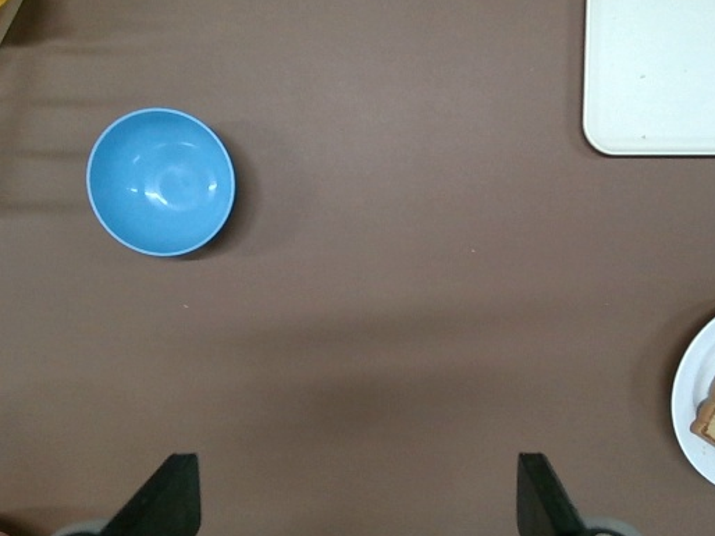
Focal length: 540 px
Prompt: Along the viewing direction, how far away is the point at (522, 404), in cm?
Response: I'd estimate 56.5 centimeters.

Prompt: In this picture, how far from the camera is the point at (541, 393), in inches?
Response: I'd say 22.2 inches.

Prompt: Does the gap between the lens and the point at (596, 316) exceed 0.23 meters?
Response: Yes.

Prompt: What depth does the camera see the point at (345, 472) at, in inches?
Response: I'd say 22.9 inches.

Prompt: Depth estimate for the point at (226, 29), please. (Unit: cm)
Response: Its depth is about 53.5 centimeters.

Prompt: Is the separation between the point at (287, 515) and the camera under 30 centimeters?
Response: No.

